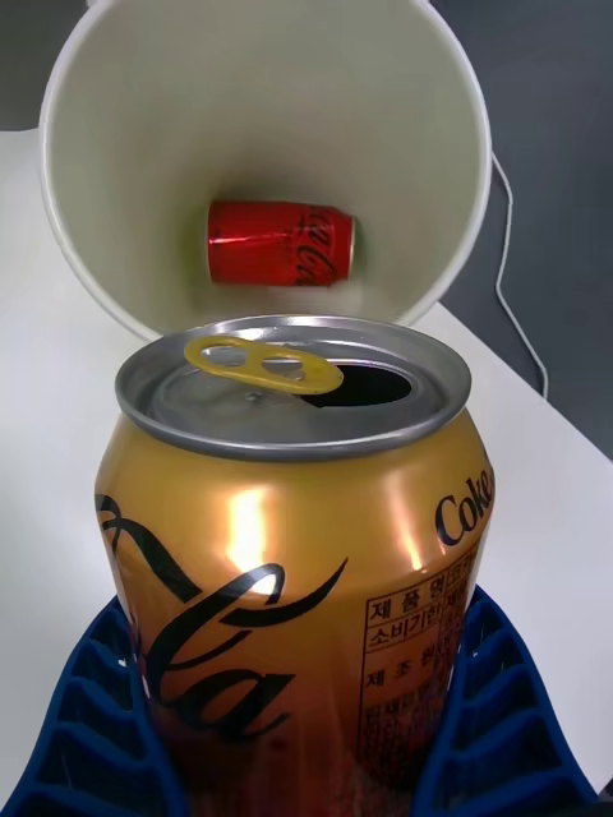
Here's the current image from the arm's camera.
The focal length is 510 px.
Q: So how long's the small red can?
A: ~12 cm.
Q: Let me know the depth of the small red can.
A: ~39 cm.
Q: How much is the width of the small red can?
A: ~6 cm.
